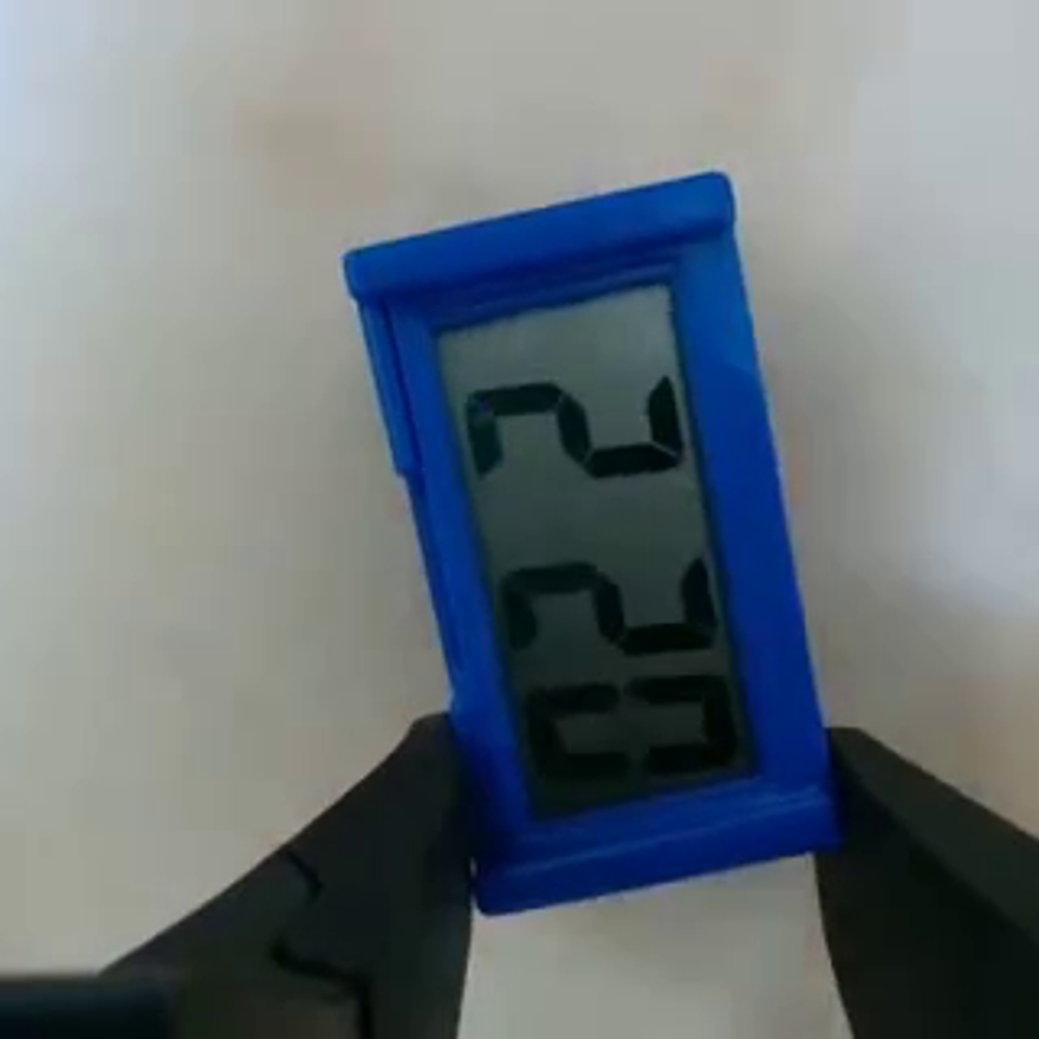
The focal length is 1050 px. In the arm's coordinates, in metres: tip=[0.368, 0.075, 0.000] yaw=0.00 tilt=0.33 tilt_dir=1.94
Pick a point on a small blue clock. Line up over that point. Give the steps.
Small blue clock: at (595, 537)
Going straight down, the gripper lands at: (646, 768)
Gap right in the picture ≈ -0.005 m
Gap up in the picture ≈ 0.024 m
Picture right, in the arm's axes = (cos(yaw), sin(yaw)) = (cos(0.00), sin(0.00)) = (1.000, 0.000)
Picture up, in the arm's axes = (-sin(yaw), cos(yaw)) = (0.000, 1.000)
Move = gap right · picture right + gap up · picture up = -0.005 · (1.000, 0.000) + 0.024 · (0.000, 1.000) = (-0.005, 0.024) m
New position = tip + move = (0.368, 0.075) + (-0.005, 0.024) = (0.363, 0.099) m
Distance to move = √((-0.005)² + 0.024²) = 0.025 m
Already lined up (within 0.02 m)? 0.025 ≥ 0.02, so no
